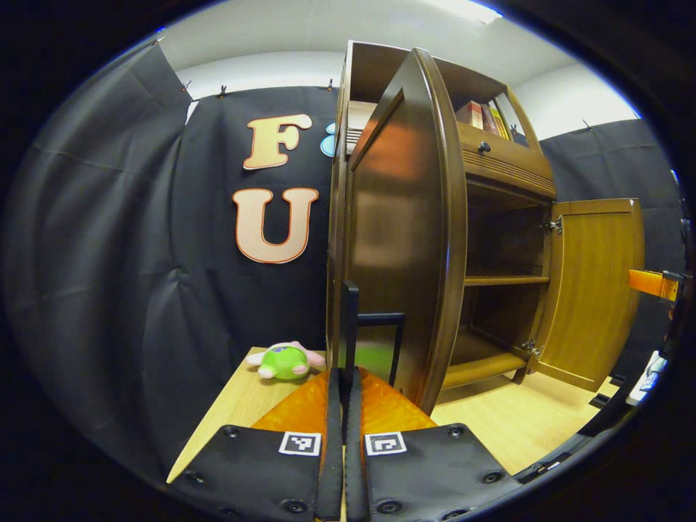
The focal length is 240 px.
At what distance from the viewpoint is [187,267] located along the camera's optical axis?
0.764m

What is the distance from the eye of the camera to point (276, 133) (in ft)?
2.809

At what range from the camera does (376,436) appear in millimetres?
61

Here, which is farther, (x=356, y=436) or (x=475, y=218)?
(x=475, y=218)

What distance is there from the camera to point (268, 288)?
89.5 cm

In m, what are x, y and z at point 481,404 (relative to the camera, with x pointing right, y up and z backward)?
(0.369, -0.444, -0.439)

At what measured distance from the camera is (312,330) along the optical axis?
0.935 metres

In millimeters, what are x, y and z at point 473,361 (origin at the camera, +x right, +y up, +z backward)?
(382, -343, -568)

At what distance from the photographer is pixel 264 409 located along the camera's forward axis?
17.14 inches

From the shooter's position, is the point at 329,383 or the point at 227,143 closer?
the point at 329,383

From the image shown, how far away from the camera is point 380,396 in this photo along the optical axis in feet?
0.322

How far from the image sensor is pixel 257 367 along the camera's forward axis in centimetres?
66.5

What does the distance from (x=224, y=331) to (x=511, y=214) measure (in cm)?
124.7

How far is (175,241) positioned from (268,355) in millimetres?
609

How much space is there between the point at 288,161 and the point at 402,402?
99.0cm

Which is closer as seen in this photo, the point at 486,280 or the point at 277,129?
the point at 486,280

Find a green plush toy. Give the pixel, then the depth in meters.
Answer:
(285, 361), 0.594 meters

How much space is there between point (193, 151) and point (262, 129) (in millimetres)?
340
